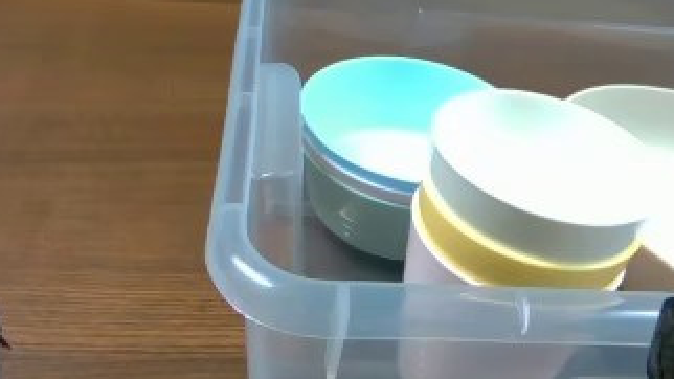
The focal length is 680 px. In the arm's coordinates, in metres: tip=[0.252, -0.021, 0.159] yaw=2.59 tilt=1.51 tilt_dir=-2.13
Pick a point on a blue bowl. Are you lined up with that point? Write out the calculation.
Blue bowl: pixel (375, 97)
Going straight down, the gripper lands: below the image
Offset right in the image: about 0.042 m
Offset up in the image: about 0.277 m
Image right, in the arm's axes = (cos(yaw), sin(yaw)) = (cos(2.59), sin(2.59)) = (-0.852, 0.524)
Image up, in the arm's axes = (-sin(yaw), cos(yaw)) = (-0.524, -0.852)
Move = offset right * image right + offset up * image up = 0.042 * (-0.852, 0.524) + 0.277 * (-0.524, -0.852) = (-0.181, -0.214) m
Goal = tip + move = (0.252, -0.021) + (-0.181, -0.214) = (0.071, -0.235) m
Distance to move = sqrt((-0.181)^2 + (-0.214)^2) = 0.280 m
Lined up (within 0.02 m)? 0.280 >= 0.02, so no
